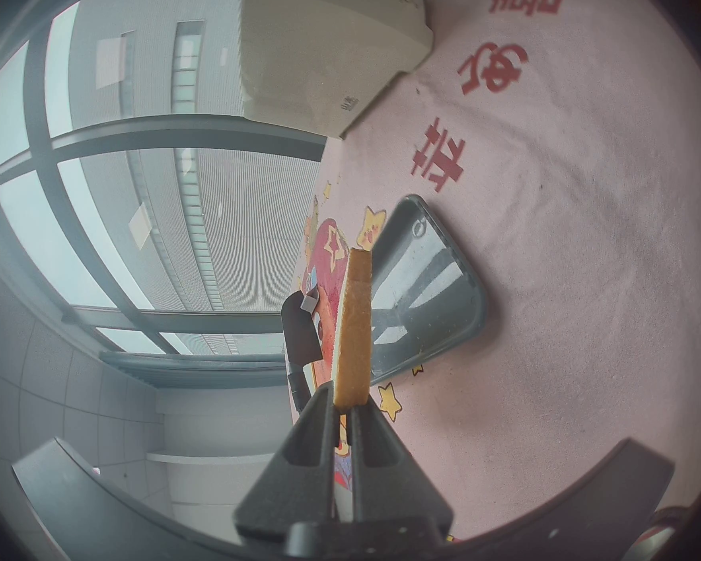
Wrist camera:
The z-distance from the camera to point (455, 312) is 11.7 cm.
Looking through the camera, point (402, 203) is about 15.0 cm away.
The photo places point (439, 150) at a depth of 13.0 cm.
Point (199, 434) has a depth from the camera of 232.8 cm.
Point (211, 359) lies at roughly 185.2 cm from the camera.
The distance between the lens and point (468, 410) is 10.4 cm.
